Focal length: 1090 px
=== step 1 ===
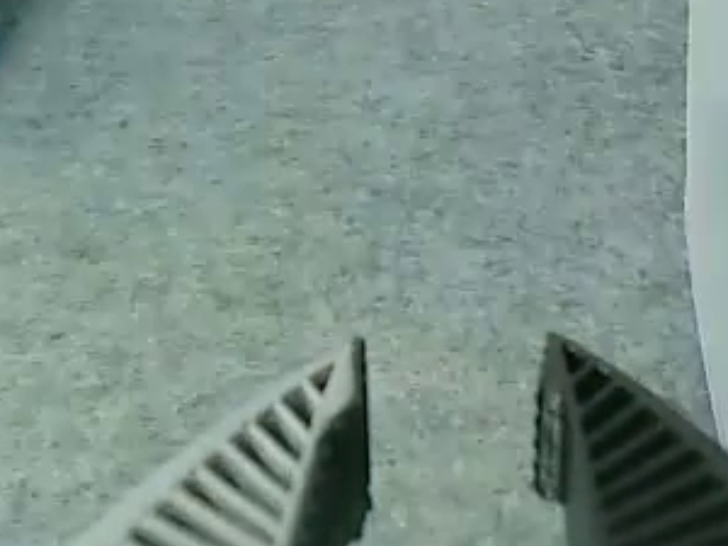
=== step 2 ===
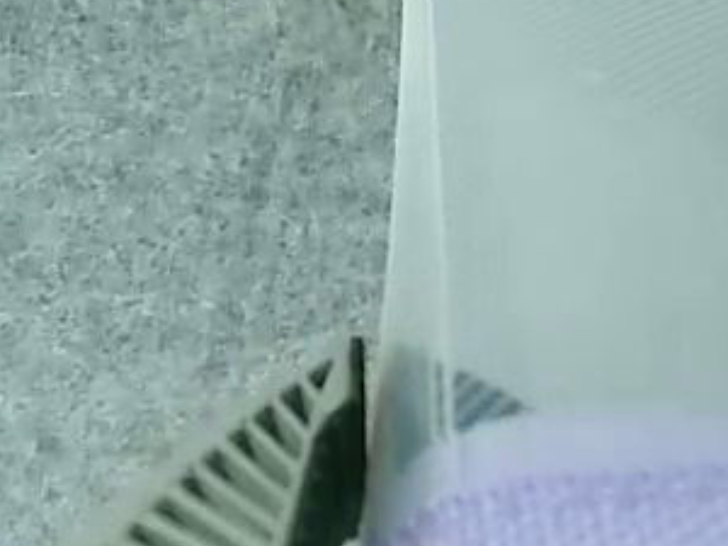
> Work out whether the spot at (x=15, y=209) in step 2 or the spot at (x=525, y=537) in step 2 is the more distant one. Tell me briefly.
Farther: the spot at (x=15, y=209) in step 2
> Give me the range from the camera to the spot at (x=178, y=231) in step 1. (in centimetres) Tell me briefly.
It's 41.0 centimetres away.
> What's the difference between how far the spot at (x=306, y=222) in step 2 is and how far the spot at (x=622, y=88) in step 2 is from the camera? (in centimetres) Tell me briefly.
The spot at (x=306, y=222) in step 2 sits 4.5 centimetres further back.
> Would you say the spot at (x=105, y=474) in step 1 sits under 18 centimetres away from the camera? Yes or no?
no
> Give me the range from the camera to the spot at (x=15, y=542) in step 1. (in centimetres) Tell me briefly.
It's roughly 34.4 centimetres from the lens.
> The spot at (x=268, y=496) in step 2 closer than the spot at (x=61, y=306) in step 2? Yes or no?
yes
